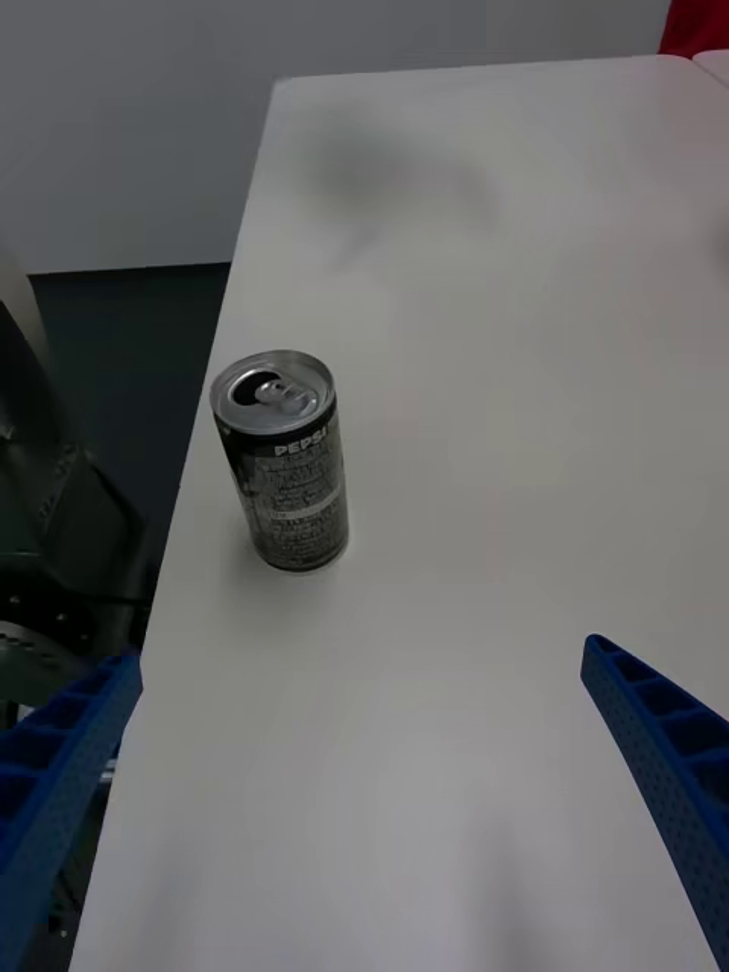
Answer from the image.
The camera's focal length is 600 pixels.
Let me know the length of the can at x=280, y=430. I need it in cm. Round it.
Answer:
11 cm
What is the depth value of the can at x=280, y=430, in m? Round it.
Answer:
0.23 m
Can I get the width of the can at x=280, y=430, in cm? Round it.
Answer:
5 cm
